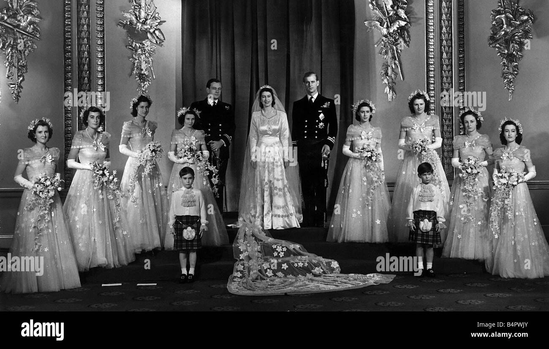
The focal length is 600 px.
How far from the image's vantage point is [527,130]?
640 centimetres

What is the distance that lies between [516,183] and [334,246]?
5.76 feet

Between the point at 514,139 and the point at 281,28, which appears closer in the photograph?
the point at 514,139

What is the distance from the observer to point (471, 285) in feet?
16.4

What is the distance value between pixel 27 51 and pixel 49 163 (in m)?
1.91

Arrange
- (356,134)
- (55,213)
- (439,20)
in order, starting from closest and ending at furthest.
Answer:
1. (55,213)
2. (356,134)
3. (439,20)

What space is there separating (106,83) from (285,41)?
225cm

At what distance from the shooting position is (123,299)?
15.3 feet

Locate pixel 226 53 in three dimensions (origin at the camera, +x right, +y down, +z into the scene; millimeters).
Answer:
(-599, -1506, 7469)

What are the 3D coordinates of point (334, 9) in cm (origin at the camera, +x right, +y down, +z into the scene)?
(75, -207, 752)

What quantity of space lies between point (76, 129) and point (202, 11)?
2.12 meters

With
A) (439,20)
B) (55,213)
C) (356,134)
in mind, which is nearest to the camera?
(55,213)

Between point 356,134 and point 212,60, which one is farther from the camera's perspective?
point 212,60

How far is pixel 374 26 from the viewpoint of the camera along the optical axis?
293 inches

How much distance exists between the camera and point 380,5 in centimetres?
738

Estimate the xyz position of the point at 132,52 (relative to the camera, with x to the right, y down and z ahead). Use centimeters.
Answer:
(-169, -146, 715)

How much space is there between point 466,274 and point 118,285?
311 cm

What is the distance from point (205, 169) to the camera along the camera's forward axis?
19.6 feet

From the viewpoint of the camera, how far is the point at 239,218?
5.87 meters

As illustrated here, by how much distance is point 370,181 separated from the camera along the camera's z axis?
19.6 feet

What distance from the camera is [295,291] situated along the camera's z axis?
15.9ft

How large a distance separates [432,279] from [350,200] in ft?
3.74

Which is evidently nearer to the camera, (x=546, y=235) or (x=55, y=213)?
(x=55, y=213)
